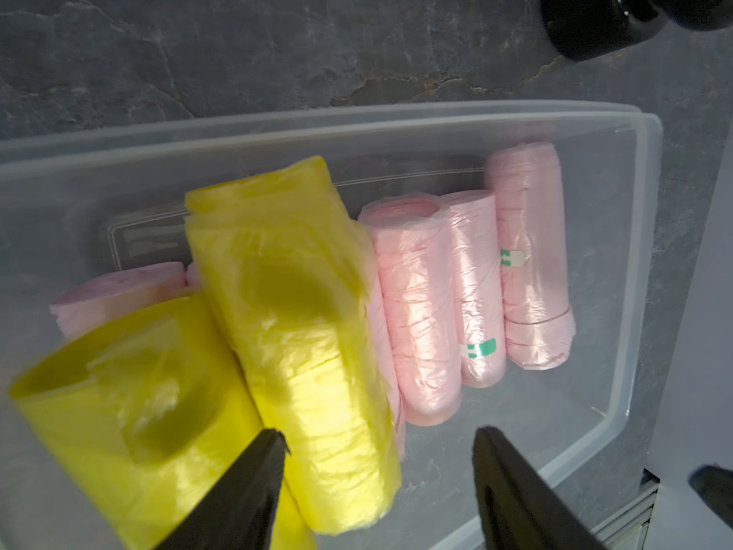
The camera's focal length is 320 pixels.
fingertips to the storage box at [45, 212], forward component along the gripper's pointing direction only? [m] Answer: 0.073 m.
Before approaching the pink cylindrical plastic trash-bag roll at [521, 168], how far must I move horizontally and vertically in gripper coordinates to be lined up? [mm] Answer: Right 94 mm, up 49 mm.
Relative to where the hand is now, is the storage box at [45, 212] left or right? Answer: Left.
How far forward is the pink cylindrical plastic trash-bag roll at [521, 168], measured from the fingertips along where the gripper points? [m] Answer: 0.141 m.
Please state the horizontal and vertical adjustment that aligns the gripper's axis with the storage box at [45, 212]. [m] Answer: Left 0.145 m, up 0.045 m.
